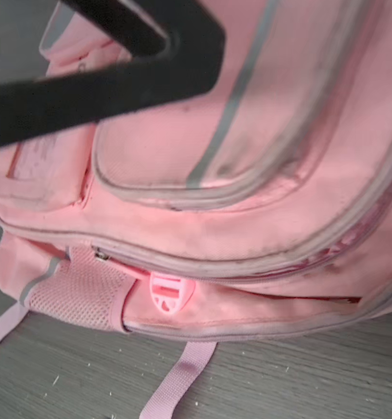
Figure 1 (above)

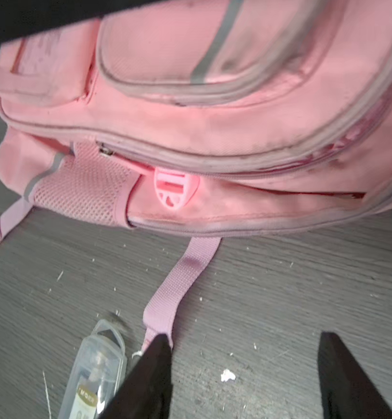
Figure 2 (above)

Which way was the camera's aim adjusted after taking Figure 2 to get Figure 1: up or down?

up

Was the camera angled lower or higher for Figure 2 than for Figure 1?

lower

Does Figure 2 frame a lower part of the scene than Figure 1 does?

yes

